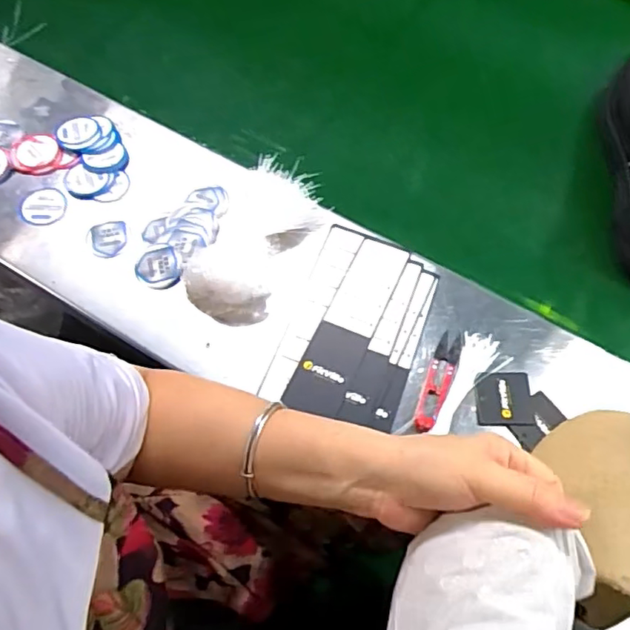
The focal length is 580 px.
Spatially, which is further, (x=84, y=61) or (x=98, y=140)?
(x=84, y=61)

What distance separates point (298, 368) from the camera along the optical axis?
0.536 meters

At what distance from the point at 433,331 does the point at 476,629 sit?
12.04 inches

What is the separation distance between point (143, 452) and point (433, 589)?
0.707 feet

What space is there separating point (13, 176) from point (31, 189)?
26mm

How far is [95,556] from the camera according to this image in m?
0.309

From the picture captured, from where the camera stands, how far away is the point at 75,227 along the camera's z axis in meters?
0.612

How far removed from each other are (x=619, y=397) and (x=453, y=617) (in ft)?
1.046

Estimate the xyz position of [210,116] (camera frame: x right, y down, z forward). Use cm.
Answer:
(-13.2, -24.9, 72.2)

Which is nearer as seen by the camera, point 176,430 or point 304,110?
point 176,430

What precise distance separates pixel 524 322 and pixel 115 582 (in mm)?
432

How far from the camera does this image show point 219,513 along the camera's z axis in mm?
598

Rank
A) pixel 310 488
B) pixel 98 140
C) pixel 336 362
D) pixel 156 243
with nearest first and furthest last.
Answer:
pixel 310 488
pixel 336 362
pixel 156 243
pixel 98 140

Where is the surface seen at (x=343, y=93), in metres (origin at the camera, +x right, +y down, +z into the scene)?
(0.036, -0.276, 0.718)

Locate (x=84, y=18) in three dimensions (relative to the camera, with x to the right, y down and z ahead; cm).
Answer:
(-31.1, -40.1, 77.9)

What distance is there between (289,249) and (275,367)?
0.428ft

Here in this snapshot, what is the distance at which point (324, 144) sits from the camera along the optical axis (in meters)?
0.692

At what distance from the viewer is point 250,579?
609 mm

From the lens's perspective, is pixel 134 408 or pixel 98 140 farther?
pixel 98 140

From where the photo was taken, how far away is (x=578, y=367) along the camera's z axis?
0.544 m

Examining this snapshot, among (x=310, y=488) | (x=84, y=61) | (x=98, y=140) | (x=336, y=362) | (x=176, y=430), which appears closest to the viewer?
(x=310, y=488)

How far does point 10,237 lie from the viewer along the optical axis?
60.4cm

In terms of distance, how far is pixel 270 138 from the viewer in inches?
27.56
